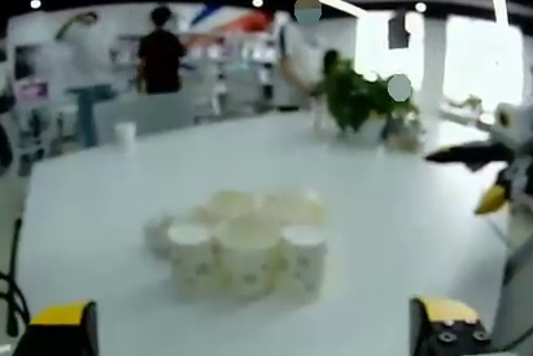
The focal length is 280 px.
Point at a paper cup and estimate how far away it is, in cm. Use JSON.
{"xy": [248, 239], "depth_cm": 30.0}
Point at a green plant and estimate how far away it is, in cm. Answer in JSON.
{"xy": [354, 99], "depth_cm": 84.9}
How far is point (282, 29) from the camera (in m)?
1.546
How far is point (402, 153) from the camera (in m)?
0.859
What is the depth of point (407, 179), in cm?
64.8
